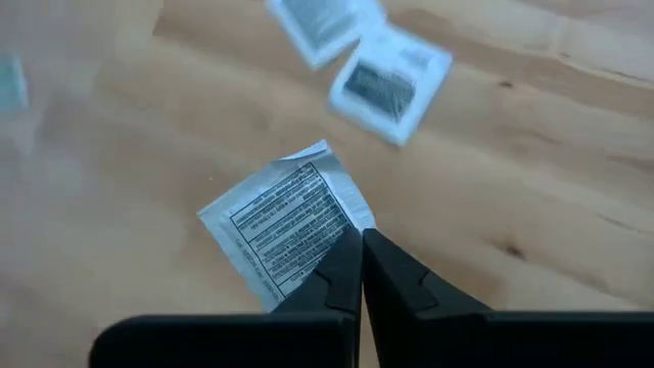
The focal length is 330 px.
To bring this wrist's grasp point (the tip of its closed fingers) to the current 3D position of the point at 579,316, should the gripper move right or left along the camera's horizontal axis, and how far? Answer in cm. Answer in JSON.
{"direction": "right", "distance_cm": 1.7}

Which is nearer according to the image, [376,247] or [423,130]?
[376,247]

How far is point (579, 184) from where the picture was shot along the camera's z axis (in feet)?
0.51

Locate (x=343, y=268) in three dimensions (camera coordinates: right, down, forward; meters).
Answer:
(0.003, 0.019, 0.076)

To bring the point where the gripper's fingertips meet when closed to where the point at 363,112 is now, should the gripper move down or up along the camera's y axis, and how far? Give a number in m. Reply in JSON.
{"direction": "up", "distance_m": 0.056}

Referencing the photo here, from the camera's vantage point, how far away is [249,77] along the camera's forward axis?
182 mm

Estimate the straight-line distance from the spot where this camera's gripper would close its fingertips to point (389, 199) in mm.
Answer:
61

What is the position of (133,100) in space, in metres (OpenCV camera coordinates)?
(-0.115, -0.049, 0.191)

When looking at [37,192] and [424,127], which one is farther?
[37,192]

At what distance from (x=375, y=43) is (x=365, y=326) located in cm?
14.5

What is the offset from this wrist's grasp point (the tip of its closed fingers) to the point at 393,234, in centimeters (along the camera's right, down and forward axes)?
(2.0, 0.6, 5.3)

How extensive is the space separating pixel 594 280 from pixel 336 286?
148mm

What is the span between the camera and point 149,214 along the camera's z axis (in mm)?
183

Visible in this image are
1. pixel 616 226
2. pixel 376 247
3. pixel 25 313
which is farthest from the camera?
pixel 25 313

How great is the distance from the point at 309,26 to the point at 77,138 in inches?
5.95

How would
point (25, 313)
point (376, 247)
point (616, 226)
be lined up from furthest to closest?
point (25, 313) > point (616, 226) > point (376, 247)

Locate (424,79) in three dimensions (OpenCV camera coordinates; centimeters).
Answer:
(4.8, -5.4, 17.0)

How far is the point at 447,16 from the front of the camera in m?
0.17

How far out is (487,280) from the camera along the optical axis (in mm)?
156

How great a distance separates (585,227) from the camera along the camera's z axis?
0.15m

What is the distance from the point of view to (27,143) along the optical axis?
0.652ft

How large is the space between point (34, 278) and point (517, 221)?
265 mm

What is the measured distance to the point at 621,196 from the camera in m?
0.15

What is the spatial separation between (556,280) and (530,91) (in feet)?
0.30

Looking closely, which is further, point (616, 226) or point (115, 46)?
point (115, 46)

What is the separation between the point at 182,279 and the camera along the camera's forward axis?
0.18 m

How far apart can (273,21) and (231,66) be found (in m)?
0.03
